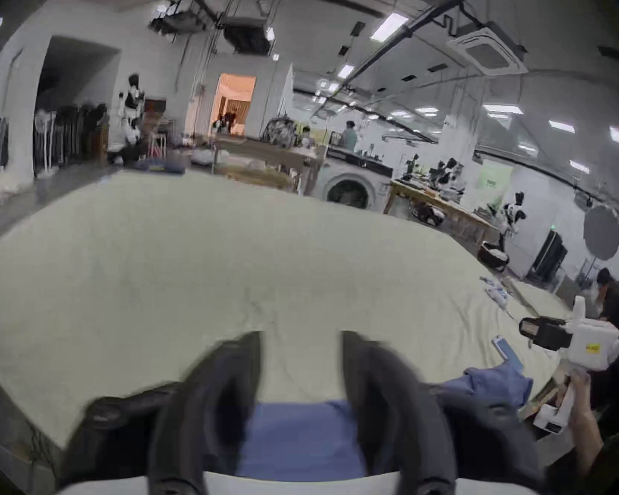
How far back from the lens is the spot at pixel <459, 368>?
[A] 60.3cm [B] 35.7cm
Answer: B
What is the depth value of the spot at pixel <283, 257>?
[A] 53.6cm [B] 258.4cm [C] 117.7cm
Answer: A
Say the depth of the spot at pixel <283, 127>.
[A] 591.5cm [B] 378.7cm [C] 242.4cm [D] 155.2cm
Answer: D
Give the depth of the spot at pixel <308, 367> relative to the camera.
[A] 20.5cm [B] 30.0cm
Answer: B
